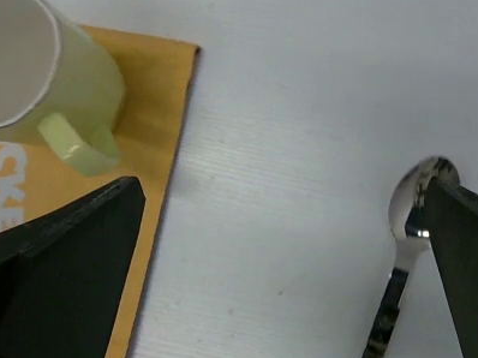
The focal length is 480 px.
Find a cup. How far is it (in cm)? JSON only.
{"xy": [5, 69], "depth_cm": 25.4}
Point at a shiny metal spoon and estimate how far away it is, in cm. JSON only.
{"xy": [406, 207], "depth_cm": 30.6}
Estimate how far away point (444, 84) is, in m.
0.33
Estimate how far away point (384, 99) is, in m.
0.33
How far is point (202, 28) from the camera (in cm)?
35.2
